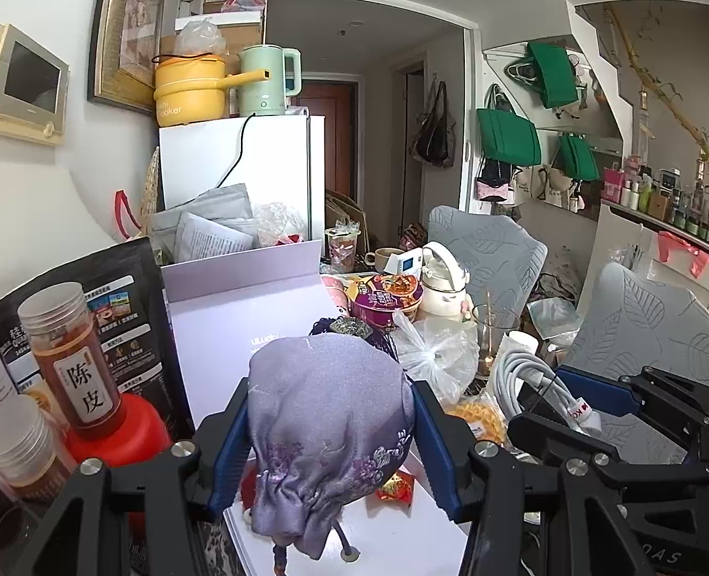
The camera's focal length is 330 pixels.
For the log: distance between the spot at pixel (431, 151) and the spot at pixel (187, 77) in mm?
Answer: 1773
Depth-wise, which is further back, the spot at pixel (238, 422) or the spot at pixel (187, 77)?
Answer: spot at pixel (187, 77)
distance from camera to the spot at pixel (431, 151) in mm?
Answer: 2105
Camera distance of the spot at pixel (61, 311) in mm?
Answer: 154
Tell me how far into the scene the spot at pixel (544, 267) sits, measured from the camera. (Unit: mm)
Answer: 1925
